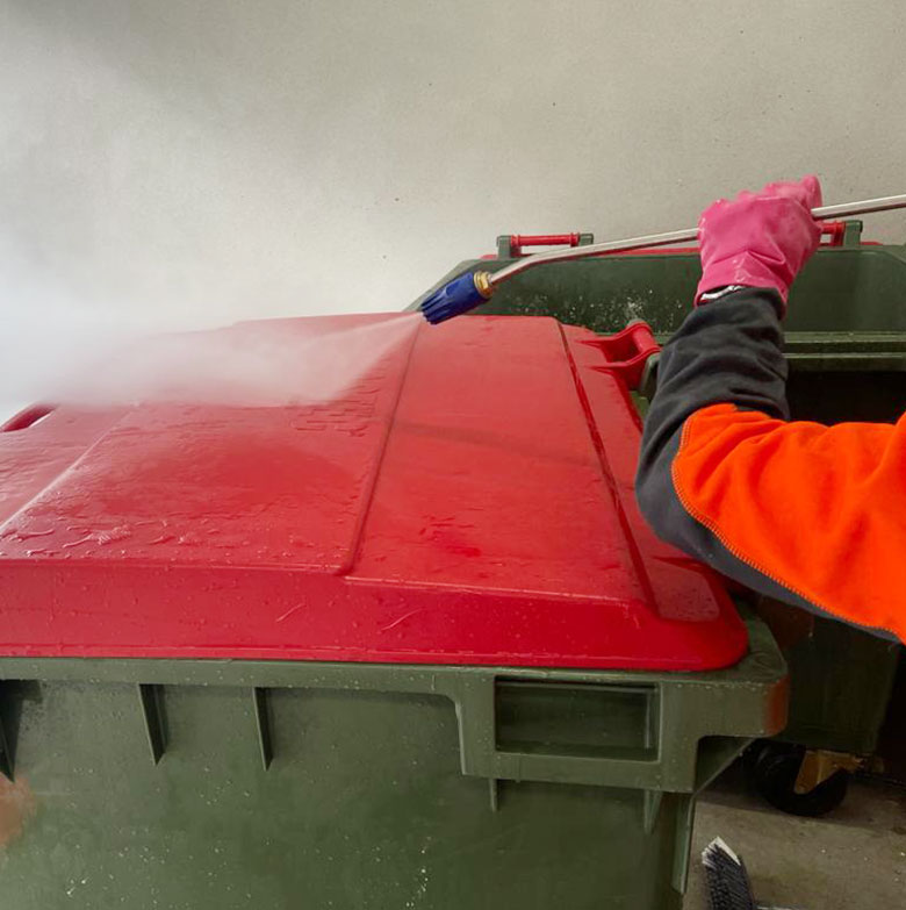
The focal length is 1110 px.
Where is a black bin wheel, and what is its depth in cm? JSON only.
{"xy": [783, 776], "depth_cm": 157.1}
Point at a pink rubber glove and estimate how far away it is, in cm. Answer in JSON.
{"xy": [759, 237], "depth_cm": 107.4}
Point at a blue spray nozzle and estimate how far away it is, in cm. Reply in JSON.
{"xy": [457, 296], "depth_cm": 125.7}
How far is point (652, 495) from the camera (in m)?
0.918
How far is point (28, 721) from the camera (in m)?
1.000
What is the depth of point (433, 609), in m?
0.904
